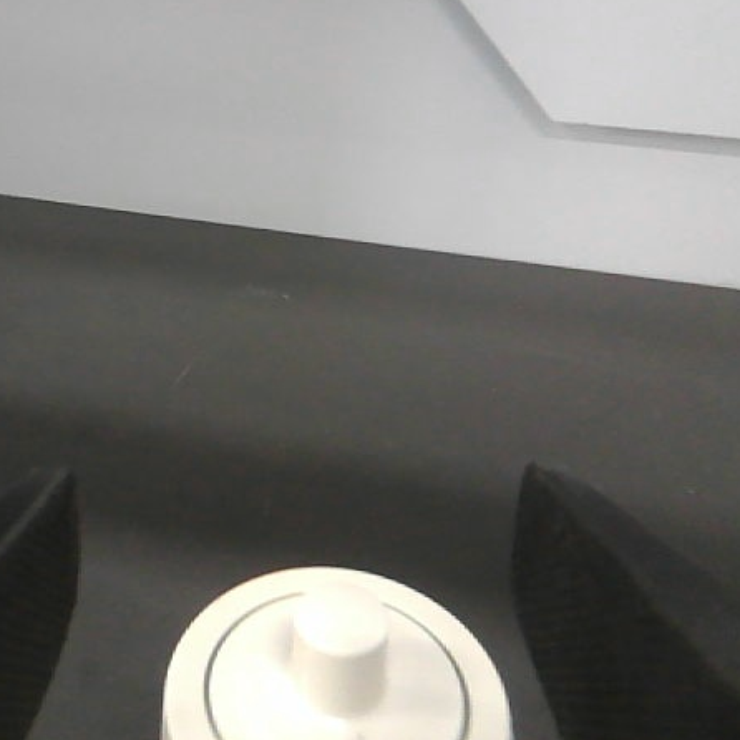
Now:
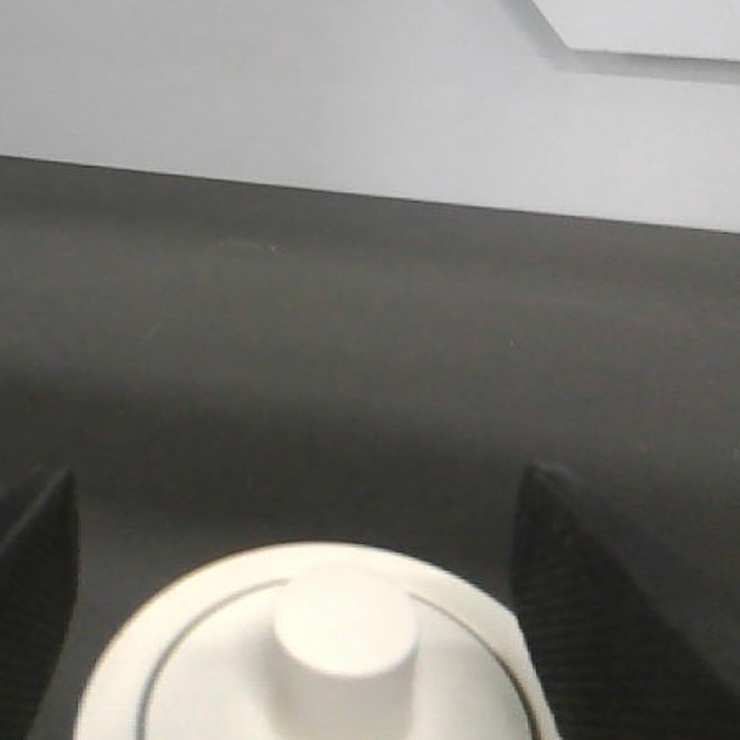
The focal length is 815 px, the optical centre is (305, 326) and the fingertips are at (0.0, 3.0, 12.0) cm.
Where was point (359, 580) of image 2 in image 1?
[352, 594]
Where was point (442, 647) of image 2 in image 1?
[408, 643]
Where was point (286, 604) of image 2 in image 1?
[301, 609]
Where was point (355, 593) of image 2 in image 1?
[349, 602]
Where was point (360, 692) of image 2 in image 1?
[351, 666]
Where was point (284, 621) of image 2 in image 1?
[299, 619]
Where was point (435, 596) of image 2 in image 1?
[407, 608]
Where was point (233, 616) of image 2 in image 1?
[262, 618]
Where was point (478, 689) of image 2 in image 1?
[431, 674]
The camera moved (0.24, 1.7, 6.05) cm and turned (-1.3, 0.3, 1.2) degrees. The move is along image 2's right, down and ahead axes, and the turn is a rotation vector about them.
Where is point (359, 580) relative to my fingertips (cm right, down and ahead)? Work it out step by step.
In image 1: (352, 594)
Lens distortion: small
With the camera's turn undone = (352, 594) rotated by (1.3, -0.3, -1.2) degrees = (353, 573)
Disparity in y = 573 - 580 = -7 px, too small to triangulate
Depth: about 12.6 cm
Right of the camera = (x - centre x) * depth / focal length = (359 - 305) * 12.6 / 815 = 0.8 cm
Down from the camera = (y - centre y) * depth / focal length = (580 - 326) * 12.6 / 815 = 3.9 cm
Offset = (right, down, depth) - fingertips = (0.8, 3.9, 12.6) - (0.0, 3.0, 12.0) = (0.8, 0.9, 0.6) cm
Is that point where the fingertips would close? maybe
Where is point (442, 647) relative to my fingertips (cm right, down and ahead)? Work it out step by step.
In image 1: (408, 643)
Lens distortion: small
With the camera's turn undone = (408, 643) rotated by (1.3, -0.3, -1.2) degrees = (409, 620)
Disparity in x = 409 - 442 = -33 px
Pixels from centre = 409 - 305 = 104 px
Depth = (focal length * move right - pixels from centre * move ahead) / disparity = (815 * 0.24 - 104 * 6.05) / (-33) = (195.6 - 629.2) / (-33) = -433.6 / (-33) = 13.1 cm
Right of the camera = (x - centre x) * depth / focal length = (442 - 305) * 13.1 / 815 = 2.2 cm
Down from the camera = (y - centre y) * depth / focal length = (647 - 326) * 13.1 / 815 = 5.2 cm
Offset = (right, down, depth) - fingertips = (2.2, 5.2, 13.1) - (0.0, 3.0, 12.0) = (2.2, 2.2, 1.1) cm
Is that point where the fingertips would close? no
